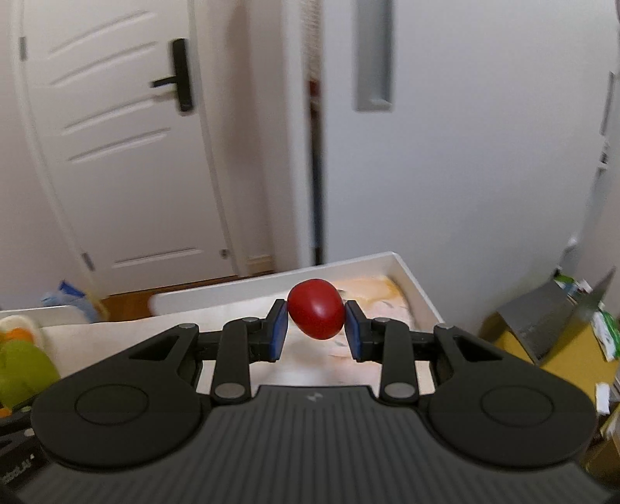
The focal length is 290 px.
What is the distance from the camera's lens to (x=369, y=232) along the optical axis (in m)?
0.38

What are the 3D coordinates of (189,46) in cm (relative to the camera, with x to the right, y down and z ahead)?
(-42.2, -66.2, 75.4)

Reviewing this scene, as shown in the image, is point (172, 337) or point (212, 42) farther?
point (212, 42)

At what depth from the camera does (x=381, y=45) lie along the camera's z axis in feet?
0.80

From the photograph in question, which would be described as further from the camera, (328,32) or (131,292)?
(131,292)

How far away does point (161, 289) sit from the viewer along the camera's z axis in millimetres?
1320

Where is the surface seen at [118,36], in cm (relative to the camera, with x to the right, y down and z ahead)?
(-68.5, -72.0, 64.4)

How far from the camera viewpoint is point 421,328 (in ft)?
0.85

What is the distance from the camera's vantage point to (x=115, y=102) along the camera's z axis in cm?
78.4

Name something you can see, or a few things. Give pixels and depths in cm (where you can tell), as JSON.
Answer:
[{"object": "small red tomato", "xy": [315, 308], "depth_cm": 13.0}, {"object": "laptop", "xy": [550, 314], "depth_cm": 59.7}, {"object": "green apple", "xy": [25, 371]}]

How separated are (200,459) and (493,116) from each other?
454mm

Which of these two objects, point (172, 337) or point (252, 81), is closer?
point (172, 337)

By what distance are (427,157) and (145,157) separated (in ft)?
3.35

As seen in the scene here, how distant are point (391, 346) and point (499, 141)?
421mm

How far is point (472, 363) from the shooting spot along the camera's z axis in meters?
0.06

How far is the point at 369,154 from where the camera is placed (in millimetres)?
317

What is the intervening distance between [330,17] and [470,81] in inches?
7.74

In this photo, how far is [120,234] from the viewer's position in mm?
1095
